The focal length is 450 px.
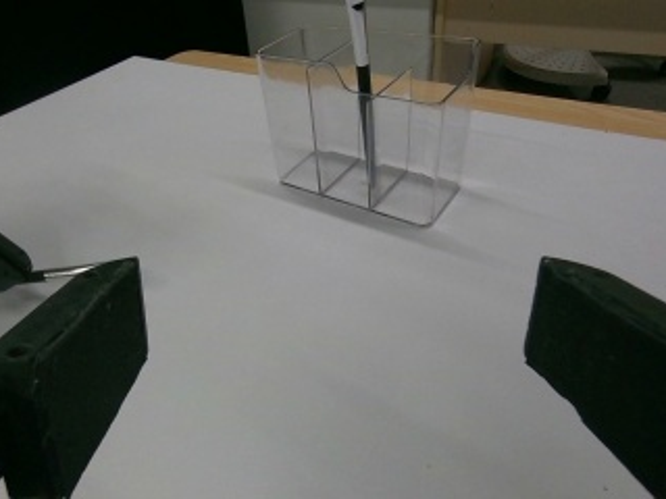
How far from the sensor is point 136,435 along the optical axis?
0.666 feet

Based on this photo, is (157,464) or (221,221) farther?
(221,221)

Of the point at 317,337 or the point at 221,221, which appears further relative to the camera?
the point at 221,221

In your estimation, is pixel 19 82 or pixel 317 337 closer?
pixel 317 337

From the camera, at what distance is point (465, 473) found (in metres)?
0.185

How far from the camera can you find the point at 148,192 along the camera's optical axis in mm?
360

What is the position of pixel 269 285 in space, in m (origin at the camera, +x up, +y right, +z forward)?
(-0.022, -0.039, 0.271)

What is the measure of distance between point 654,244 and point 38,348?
315 mm

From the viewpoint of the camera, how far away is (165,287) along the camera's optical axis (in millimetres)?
276

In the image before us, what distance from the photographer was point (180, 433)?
20.3 cm

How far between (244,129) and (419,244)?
0.229 metres

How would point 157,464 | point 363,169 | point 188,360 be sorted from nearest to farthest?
1. point 157,464
2. point 188,360
3. point 363,169

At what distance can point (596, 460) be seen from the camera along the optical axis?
0.187m

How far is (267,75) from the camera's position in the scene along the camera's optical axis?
0.294 meters

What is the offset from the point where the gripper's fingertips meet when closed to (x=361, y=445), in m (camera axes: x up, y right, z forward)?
(-0.078, 0.013, 0.083)

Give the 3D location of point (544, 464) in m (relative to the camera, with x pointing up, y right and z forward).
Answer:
(-0.086, 0.083, 0.186)

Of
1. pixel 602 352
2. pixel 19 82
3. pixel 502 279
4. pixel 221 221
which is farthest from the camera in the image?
pixel 19 82

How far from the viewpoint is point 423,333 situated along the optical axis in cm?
23.8

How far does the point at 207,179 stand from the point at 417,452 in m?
0.266

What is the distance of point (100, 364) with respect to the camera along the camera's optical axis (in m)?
0.072

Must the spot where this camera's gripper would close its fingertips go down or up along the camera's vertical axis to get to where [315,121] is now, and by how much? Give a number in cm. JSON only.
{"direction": "up", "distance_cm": 9.0}

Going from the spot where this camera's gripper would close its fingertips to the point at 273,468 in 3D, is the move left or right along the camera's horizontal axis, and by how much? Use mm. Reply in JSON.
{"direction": "left", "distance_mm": 24}

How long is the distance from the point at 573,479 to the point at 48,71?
5.004 feet

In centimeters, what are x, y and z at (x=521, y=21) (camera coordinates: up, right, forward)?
(64.7, 53.1, 132.5)

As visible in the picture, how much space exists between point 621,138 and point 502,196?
0.126 metres

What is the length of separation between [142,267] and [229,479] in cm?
15.9

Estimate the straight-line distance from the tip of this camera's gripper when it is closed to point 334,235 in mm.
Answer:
191
